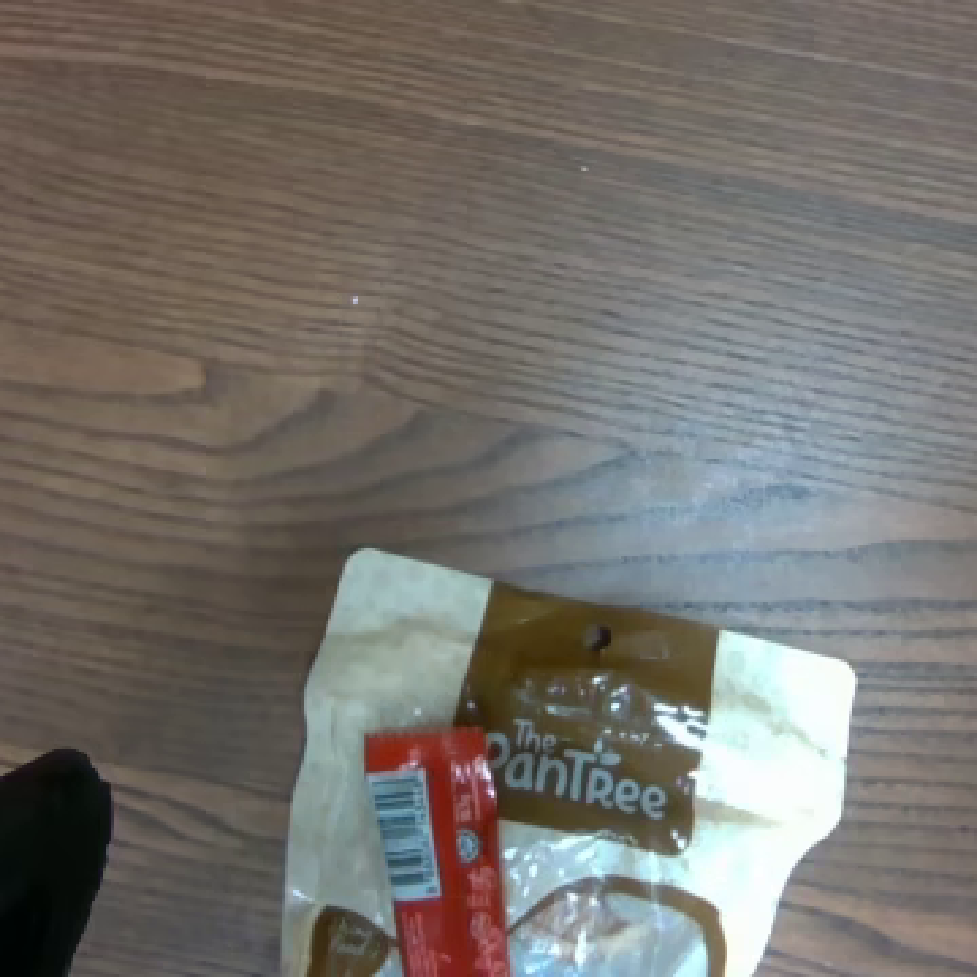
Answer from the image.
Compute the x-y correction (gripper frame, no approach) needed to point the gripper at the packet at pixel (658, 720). Go 0.03 m right and 0.09 m down.
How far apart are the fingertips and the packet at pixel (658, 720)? 0.16 m from the fingertips.
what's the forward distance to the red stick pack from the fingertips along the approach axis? Around 0.10 m forward.
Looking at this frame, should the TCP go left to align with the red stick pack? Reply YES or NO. YES
